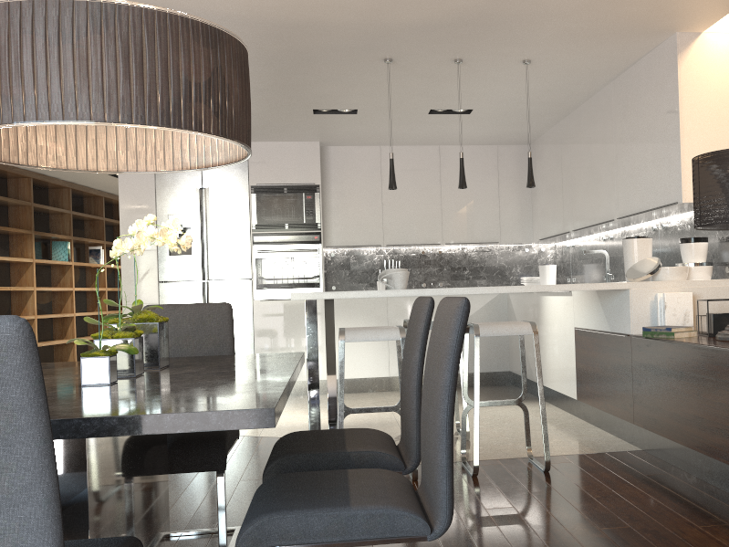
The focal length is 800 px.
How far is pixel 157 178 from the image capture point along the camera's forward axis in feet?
26.2

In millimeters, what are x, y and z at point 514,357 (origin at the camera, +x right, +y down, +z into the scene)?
(1479, 831, 7826)

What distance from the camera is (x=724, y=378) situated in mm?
3483

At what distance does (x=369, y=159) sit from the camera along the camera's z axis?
8.30 metres

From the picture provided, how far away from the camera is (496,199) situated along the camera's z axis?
8334 mm

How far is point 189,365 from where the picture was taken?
9.01ft

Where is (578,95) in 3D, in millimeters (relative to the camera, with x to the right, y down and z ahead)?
(1699, -1412, 6250)

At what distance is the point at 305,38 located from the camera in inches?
191

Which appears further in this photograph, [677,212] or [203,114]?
[677,212]

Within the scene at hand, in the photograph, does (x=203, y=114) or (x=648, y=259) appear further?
(x=648, y=259)

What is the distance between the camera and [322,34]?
4.76m

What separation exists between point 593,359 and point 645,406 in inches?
36.6

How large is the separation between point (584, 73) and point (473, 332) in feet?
8.04

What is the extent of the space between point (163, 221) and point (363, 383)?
2478 millimetres

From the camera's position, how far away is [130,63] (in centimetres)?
207

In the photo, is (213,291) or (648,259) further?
(213,291)

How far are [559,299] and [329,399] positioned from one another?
208 cm

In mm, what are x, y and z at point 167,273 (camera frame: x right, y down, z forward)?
(-1875, 3, 7954)

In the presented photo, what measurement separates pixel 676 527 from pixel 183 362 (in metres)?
2.02

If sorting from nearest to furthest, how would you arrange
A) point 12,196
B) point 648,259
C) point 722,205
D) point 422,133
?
point 722,205 < point 648,259 < point 422,133 < point 12,196

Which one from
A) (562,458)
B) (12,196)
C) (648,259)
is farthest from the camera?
(12,196)

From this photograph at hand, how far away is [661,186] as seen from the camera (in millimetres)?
4985

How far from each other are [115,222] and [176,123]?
1012 cm
